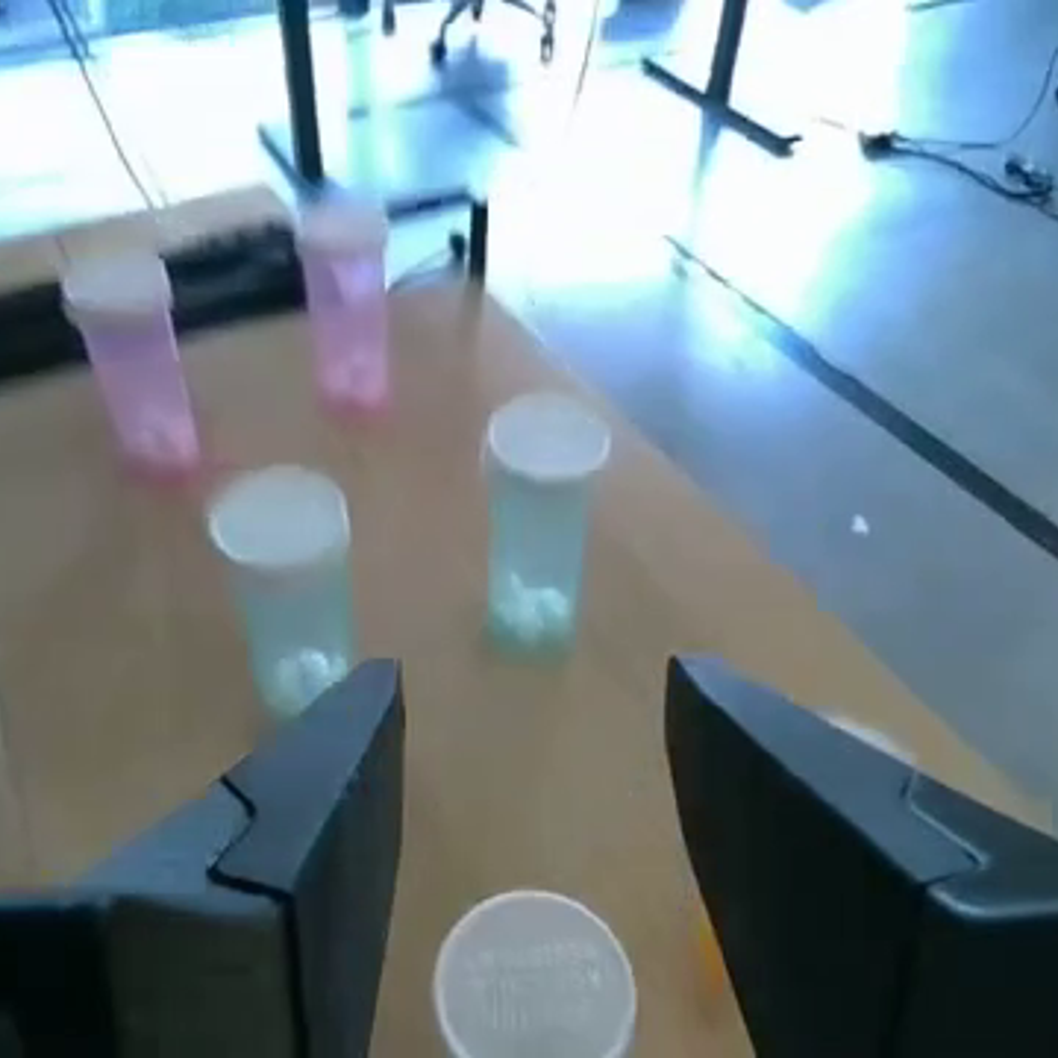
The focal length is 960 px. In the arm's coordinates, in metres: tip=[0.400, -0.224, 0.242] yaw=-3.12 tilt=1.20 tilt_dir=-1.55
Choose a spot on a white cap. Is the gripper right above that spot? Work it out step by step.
White cap: at (536, 971)
Where the gripper would land: (513, 1025)
Gap right in the picture ≈ 0.000 m
Gap up in the picture ≈ -0.015 m (as if seen from straight overhead; perspective puts the point's pixel above the landing spot)
Picture right, in the arm's axes = (cos(yaw), sin(yaw)) = (cos(-3.12), sin(-3.12)) = (-1.000, -0.022)
Picture up, in the arm's axes = (-sin(yaw), cos(yaw)) = (0.022, -1.000)
Move = gap right · picture right + gap up · picture up = 0.000 · (-1.000, -0.022) + (-0.015) · (0.022, -1.000) = (0.000, 0.015) m
Goal = tip + move = (0.400, -0.224) + (0.000, 0.015) = (0.400, -0.209) m
Distance to move = √(0.000² + 0.015²) = 0.015 m
Lined up (within 0.02 m)? 0.015 < 0.02, so yes
